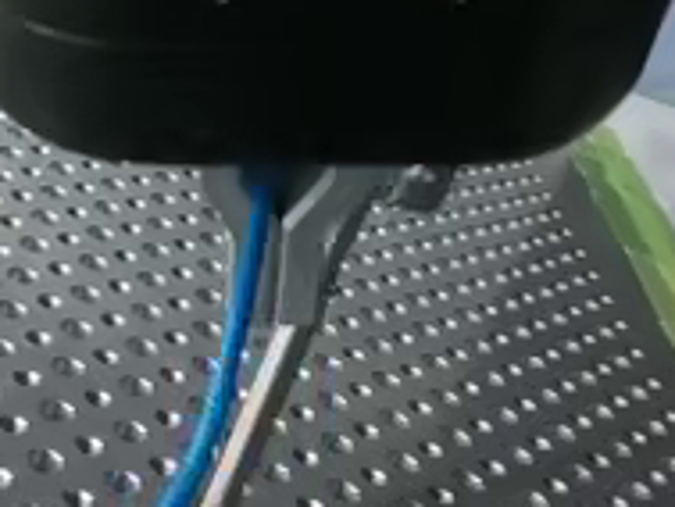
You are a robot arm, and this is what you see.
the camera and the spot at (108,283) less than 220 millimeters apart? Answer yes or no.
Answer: No
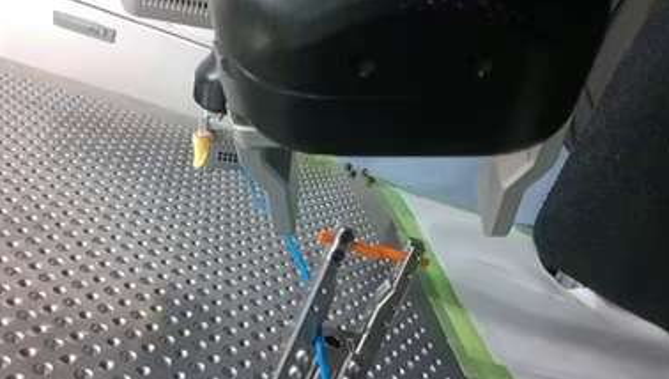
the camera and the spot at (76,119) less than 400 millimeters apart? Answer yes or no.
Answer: No
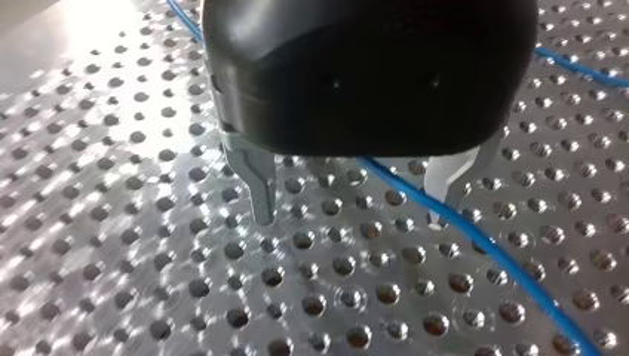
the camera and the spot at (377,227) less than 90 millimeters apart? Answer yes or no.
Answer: No
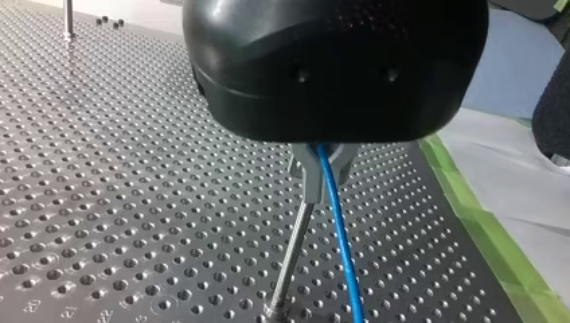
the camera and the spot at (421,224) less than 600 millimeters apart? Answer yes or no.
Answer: Yes
